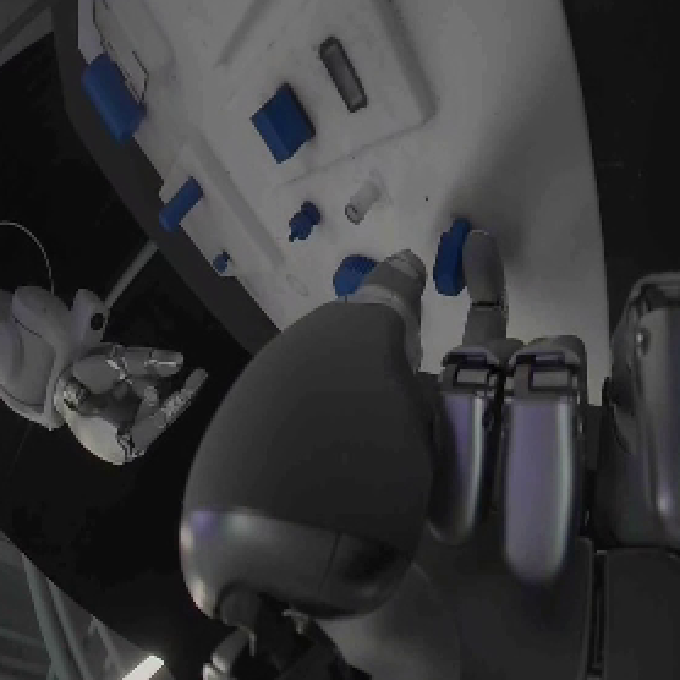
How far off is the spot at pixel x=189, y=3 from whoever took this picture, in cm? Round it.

Roughly 13 cm

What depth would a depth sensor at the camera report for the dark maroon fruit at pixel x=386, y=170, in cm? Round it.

No dark maroon fruit in this image

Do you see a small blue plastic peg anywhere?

Yep

